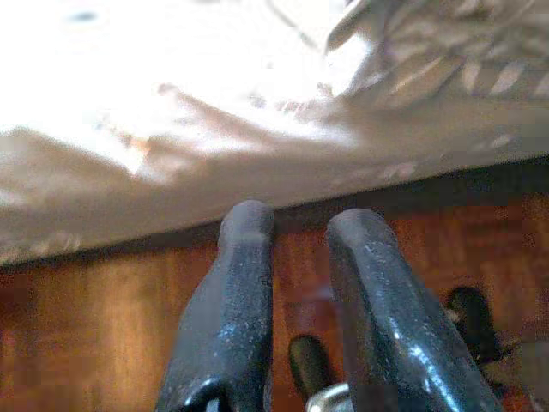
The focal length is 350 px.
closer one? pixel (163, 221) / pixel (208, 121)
That's pixel (208, 121).
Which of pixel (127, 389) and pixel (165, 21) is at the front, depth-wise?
Pixel (165, 21) is the nearer one.
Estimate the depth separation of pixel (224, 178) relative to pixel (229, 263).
Pixel (224, 178) sits 253 mm further back.
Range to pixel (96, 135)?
The camera is 302 mm from pixel (96, 135).
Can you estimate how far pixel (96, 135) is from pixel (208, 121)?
About 101 mm apart.
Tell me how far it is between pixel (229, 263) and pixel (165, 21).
About 309 mm apart.
